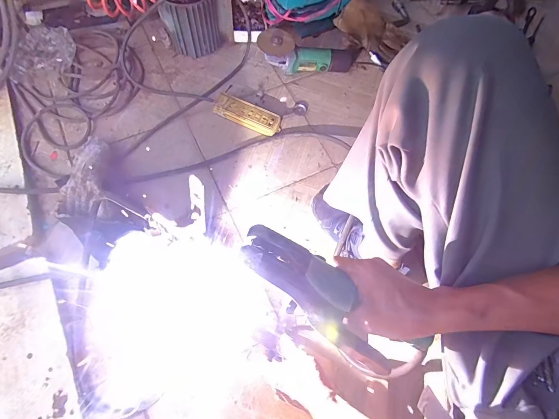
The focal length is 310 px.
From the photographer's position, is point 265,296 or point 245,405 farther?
point 265,296

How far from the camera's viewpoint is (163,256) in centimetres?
68.5

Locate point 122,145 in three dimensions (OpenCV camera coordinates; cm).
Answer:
(-38.7, -15.7, 76.1)

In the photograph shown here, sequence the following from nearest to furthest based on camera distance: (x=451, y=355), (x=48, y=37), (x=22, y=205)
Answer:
(x=451, y=355) < (x=22, y=205) < (x=48, y=37)

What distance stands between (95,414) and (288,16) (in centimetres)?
102.3

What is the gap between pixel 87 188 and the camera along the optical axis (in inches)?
25.99

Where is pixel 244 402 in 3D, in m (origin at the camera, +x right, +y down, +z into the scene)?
(-0.067, 0.369, 0.590)

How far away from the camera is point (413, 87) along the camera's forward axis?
29.8cm

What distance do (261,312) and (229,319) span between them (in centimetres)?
6.9

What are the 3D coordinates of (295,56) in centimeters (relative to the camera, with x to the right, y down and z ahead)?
(4.3, -41.1, 82.8)

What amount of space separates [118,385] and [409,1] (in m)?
1.37

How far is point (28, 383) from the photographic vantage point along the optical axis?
569 mm

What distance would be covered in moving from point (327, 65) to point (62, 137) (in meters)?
0.72

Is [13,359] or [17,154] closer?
[13,359]

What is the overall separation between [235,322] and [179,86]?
63.2cm

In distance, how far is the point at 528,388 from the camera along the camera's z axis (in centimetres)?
30.1

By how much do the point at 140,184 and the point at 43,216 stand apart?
0.22 m

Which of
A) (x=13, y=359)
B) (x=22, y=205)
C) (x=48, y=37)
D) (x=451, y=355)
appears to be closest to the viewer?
(x=451, y=355)

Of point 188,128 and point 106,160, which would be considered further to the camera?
point 188,128

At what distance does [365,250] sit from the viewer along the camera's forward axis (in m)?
0.61

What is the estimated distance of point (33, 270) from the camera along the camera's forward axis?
64.0cm

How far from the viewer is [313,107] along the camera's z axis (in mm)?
853

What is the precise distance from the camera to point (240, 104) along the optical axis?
805 millimetres
